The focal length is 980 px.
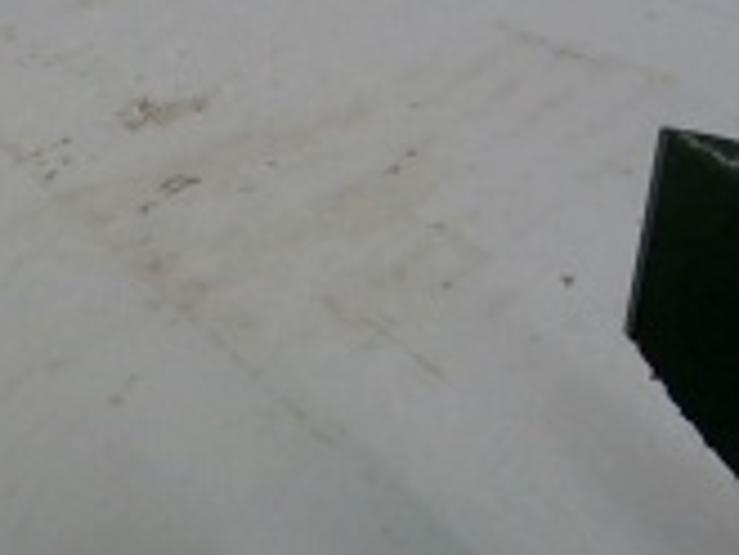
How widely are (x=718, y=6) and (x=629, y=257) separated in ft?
0.332

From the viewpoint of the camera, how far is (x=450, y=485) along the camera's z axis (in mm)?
151

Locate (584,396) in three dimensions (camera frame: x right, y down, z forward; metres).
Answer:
(0.034, 0.019, 0.164)

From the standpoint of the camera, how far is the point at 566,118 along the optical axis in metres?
0.222

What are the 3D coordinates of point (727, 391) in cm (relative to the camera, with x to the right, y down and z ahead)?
(3.3, 1.1, 9.9)

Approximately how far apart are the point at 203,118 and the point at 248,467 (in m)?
0.103

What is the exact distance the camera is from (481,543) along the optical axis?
0.144 meters

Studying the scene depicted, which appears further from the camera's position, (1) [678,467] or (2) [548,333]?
(2) [548,333]

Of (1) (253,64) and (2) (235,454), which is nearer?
(2) (235,454)

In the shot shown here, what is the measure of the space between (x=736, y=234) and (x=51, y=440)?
0.111 metres

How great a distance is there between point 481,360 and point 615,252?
3.7cm

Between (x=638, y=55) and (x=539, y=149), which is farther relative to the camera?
(x=638, y=55)

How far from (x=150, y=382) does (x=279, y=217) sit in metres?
0.049

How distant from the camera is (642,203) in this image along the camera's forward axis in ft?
0.654

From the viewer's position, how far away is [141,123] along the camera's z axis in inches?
8.95

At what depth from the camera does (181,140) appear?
0.221 metres

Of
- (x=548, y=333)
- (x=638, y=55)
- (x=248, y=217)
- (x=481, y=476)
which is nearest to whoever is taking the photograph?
(x=481, y=476)

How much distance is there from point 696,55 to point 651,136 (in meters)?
0.036

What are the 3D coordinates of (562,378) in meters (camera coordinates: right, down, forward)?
(0.031, 0.016, 0.167)

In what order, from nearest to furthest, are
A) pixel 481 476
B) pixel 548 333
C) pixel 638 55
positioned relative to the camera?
pixel 481 476
pixel 548 333
pixel 638 55

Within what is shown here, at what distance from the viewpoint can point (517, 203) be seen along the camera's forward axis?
20.1cm

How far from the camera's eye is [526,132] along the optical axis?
0.718 feet

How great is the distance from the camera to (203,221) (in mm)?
199
